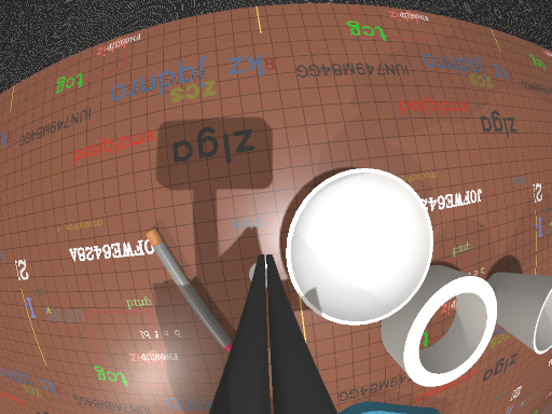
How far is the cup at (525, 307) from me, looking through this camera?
It's 15.5 centimeters away.
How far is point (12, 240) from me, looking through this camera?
It's 20.4 centimeters away.
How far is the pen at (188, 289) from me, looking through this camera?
It's 20.4 centimeters away.
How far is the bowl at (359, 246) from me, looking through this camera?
It's 21.6 centimeters away.
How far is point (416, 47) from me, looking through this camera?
It's 22.3 centimeters away.
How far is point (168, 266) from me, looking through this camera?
It's 20.3 centimeters away.
